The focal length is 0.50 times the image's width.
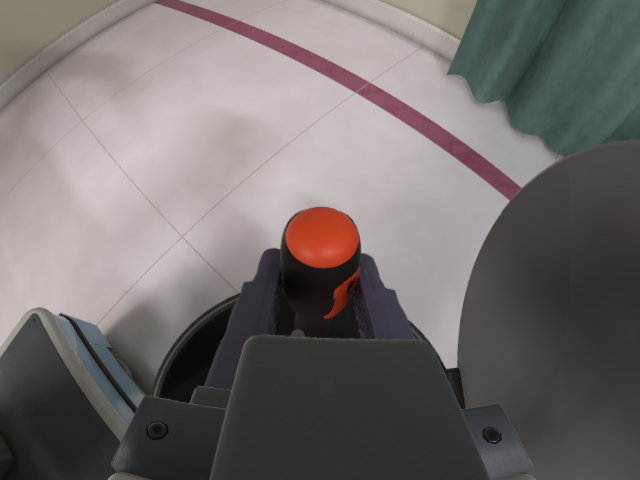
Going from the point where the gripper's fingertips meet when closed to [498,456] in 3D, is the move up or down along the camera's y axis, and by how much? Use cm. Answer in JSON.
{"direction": "down", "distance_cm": 2.9}

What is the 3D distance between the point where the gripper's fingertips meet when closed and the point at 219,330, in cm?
15.9

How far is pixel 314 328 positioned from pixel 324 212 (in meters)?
0.093

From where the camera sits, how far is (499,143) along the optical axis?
0.802 meters

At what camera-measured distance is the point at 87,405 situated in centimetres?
29.4

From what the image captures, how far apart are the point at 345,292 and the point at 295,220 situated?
38 millimetres

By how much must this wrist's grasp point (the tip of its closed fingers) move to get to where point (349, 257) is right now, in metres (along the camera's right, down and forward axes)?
(0.013, -0.007, -0.043)

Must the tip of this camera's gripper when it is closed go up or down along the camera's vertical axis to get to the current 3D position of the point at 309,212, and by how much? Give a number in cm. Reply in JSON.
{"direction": "up", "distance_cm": 2.5}

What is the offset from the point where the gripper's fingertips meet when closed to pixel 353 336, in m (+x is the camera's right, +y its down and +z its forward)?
(0.044, 0.110, 0.228)

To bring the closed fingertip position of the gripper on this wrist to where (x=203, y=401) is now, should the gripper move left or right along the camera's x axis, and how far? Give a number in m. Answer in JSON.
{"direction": "left", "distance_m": 0.026}

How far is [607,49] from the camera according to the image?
468 mm

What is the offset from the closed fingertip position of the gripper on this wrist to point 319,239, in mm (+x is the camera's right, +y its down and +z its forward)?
(1, -14, -47)

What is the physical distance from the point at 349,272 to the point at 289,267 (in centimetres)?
2.4

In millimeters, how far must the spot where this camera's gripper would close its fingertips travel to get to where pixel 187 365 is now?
178

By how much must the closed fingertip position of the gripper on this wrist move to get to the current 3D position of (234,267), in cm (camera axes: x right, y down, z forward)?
(-16.7, 4.1, 44.3)

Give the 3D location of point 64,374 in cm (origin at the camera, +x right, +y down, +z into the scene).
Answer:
(-34.1, 17.9, 30.4)

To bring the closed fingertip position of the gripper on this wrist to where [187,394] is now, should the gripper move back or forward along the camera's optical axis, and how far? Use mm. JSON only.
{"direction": "forward", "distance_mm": 104}

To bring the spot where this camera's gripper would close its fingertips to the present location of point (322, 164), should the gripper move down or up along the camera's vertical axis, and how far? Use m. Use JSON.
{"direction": "up", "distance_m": 0.187}

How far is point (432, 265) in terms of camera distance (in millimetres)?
638

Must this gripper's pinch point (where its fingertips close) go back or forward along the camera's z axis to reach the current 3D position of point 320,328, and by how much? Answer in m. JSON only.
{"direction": "forward", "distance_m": 0.027}
